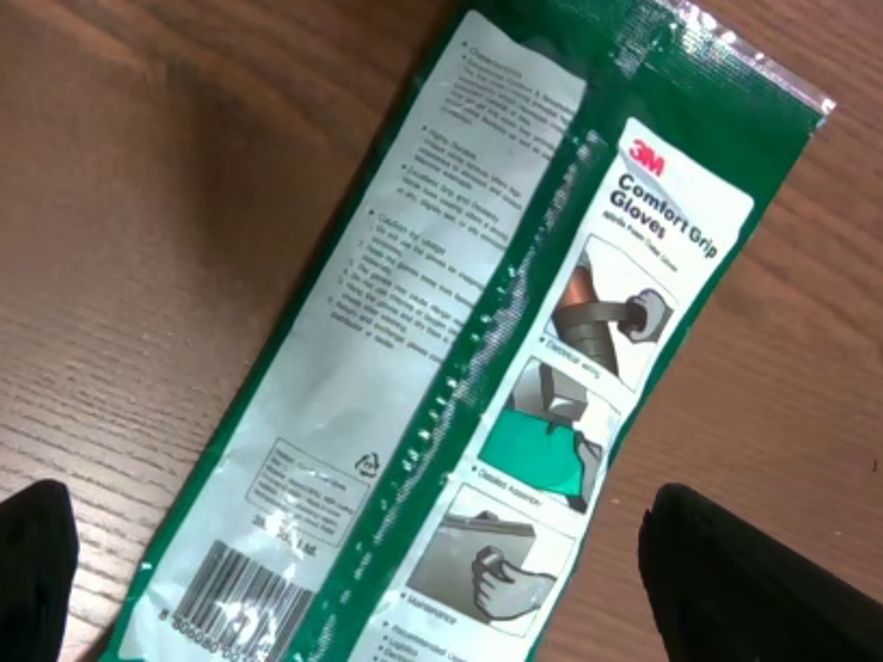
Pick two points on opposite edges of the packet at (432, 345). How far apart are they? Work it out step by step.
True size ≈ 12.4 cm
Edge pixels: (308, 276), (618, 449)
Size in pixels = sqrt((618 - 308)^2 + (449 - 276)^2) = 355 px
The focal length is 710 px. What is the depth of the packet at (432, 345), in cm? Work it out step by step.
Distance = focal length * true size / size in pixels = 710 * 12.4 / 355 = 24.8 cm
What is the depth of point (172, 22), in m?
0.232
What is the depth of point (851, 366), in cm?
28.4
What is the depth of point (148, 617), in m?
0.218
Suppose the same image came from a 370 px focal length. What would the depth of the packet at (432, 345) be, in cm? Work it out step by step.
Distance = focal length * true size / size in pixels = 370 * 12.4 / 355 = 12.9 cm
